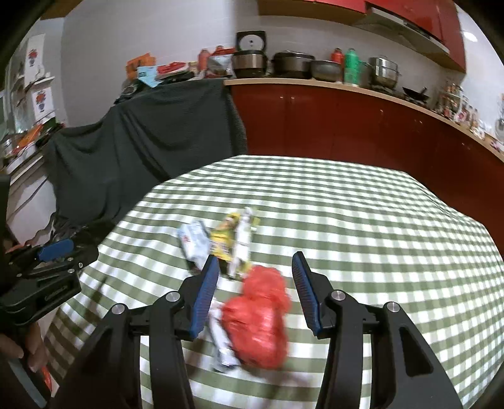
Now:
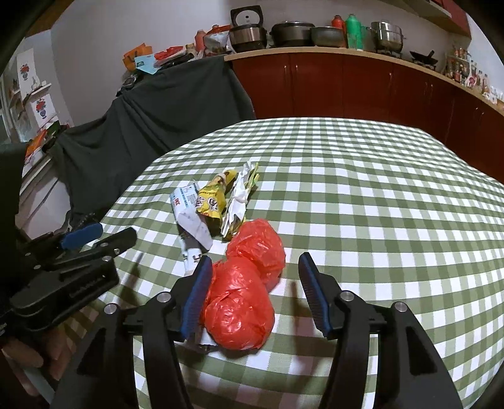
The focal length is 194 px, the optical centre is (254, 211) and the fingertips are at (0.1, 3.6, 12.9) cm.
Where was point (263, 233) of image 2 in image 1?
[266, 276]
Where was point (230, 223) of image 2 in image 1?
[236, 264]
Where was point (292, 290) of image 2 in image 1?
[294, 322]
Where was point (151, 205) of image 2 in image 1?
[157, 236]
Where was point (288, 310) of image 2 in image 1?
[290, 338]
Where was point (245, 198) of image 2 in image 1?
[248, 242]
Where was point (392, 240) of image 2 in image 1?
[371, 282]
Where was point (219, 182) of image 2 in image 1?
[228, 226]
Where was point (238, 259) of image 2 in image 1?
[244, 295]
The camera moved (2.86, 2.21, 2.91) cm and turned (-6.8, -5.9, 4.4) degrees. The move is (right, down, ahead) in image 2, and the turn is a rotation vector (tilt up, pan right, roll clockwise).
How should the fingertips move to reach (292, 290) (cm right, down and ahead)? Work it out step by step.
Same point in image 1: (294, 322)
Lens distortion: too large to triangulate
Estimated depth: about 13.2 cm
Right of the camera: about 2.8 cm
Down from the camera: about 5.8 cm
Offset = (right, down, depth) - fingertips = (2.8, 5.8, 13.2) - (0.1, 3.6, 12.9) = (2.7, 2.2, 0.3) cm
Between the fingers? no
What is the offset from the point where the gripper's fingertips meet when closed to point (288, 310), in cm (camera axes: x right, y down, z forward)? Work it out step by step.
Same point in image 1: (290, 338)
Lens distortion: too large to triangulate
Estimated depth: about 12.2 cm
Right of the camera: about 2.3 cm
Down from the camera: about 7.0 cm
Offset = (right, down, depth) - fingertips = (2.3, 7.0, 12.2) - (0.1, 3.6, 12.9) = (2.2, 3.4, -0.7) cm
Between the fingers? no
